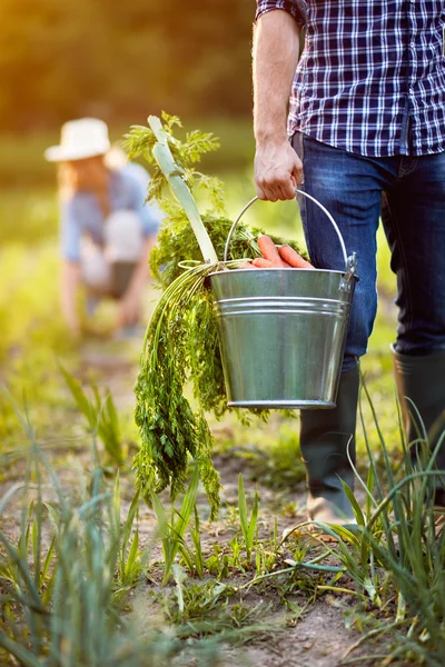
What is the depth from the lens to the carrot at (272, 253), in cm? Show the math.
Opposite edges: (267, 235), (267, 268)
Real size across the view ≈ 7.8 cm
Apparent size = 268 − 235 = 33 px
Focal length ≈ 880 px
Distance from the camera = focal length × real size / apparent size = 880 × 7.8 / 33 = 208.0 cm
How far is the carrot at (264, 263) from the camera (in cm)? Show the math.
Opposite edges: (251, 266), (277, 266)
Real size across the view ≈ 6.2 cm
Apparent size = 277 − 251 = 26 px
Distance from the camera = focal length × real size / apparent size = 880 × 6.2 / 26 = 209.8 cm
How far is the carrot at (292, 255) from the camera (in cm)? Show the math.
Opposite edges: (279, 245), (306, 268)
Real size across the view ≈ 8.7 cm
Apparent size = √((306 − 279)² + (268 − 245)²) = 35 px
Distance from the camera = focal length × real size / apparent size = 880 × 8.7 / 35 = 218.7 cm
